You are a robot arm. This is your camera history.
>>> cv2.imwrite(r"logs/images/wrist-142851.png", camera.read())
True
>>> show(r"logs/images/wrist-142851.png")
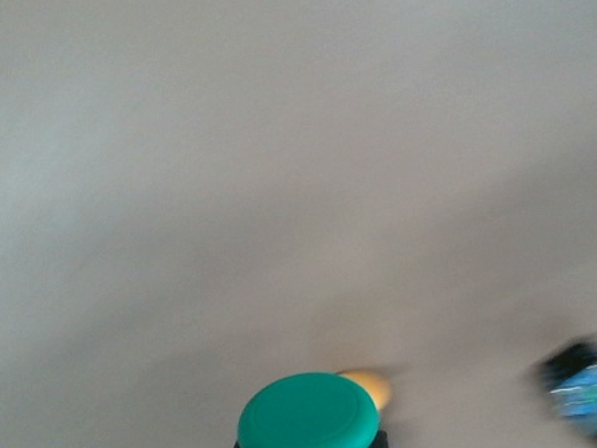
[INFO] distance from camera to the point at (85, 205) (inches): 10.5
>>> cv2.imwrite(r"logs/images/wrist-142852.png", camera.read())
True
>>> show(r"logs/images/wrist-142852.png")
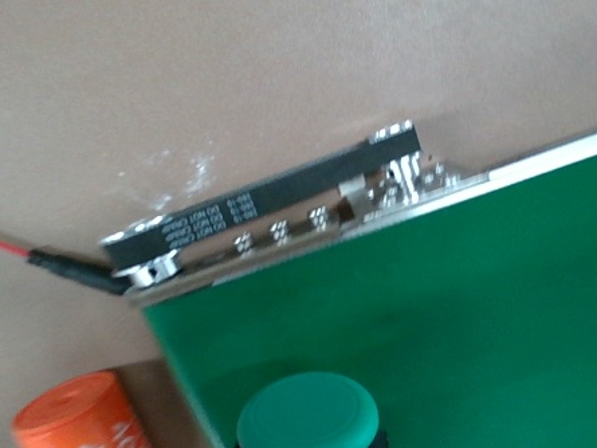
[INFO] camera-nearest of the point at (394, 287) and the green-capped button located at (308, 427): green-capped button located at (308, 427)
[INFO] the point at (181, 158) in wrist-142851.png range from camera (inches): 10.2
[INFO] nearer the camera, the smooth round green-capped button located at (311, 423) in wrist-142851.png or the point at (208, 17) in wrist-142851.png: smooth round green-capped button located at (311, 423) in wrist-142851.png
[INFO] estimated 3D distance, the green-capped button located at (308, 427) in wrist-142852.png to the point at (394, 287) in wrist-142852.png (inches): 2.7
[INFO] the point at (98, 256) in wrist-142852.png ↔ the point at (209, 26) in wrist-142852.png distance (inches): 4.6
